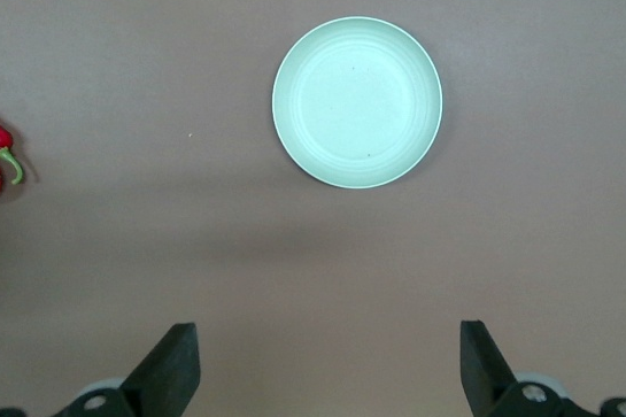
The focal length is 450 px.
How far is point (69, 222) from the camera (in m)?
0.640
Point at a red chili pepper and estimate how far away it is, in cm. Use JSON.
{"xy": [0, 138], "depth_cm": 60.4}
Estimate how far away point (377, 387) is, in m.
0.664
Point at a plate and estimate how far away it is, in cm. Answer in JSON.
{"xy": [357, 97], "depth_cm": 60.3}
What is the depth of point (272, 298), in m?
0.648
